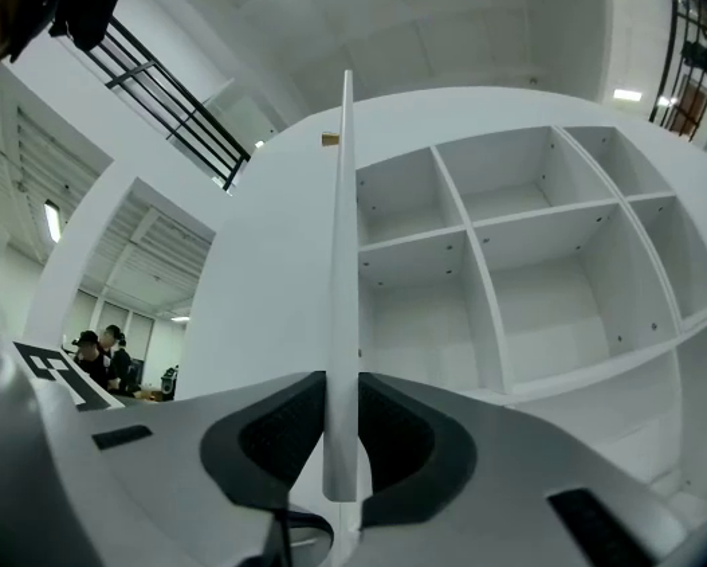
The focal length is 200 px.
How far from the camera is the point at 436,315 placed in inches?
21.37

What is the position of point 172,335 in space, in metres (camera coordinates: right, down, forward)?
(-4.913, 1.447, 4.312)

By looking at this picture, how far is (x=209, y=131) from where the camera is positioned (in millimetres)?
1631

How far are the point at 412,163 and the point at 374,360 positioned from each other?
0.588 meters

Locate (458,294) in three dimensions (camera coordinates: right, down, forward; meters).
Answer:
(0.294, 0.033, 0.536)

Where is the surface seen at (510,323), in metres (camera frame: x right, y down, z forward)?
(0.417, 0.107, 0.462)

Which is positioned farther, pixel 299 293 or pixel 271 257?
pixel 271 257

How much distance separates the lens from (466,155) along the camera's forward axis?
50.4 cm

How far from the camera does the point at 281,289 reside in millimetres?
845

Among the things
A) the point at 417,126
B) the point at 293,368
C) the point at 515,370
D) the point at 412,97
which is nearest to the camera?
the point at 515,370

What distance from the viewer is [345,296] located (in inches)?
4.80

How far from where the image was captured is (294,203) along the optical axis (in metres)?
1.076

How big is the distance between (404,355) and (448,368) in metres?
0.123

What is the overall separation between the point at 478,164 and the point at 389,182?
0.954 feet

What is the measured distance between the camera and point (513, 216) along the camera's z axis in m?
0.335

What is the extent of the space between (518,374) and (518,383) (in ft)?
0.077

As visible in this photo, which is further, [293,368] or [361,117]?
[361,117]

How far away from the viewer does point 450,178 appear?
1.412 ft

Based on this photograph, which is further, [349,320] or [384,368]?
[384,368]

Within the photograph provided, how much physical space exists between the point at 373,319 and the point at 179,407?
1.822 ft

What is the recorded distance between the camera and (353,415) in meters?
0.102

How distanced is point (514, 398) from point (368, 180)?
0.657 meters

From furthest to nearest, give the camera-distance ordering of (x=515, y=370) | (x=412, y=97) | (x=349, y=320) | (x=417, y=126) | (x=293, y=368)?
(x=412, y=97)
(x=417, y=126)
(x=293, y=368)
(x=515, y=370)
(x=349, y=320)
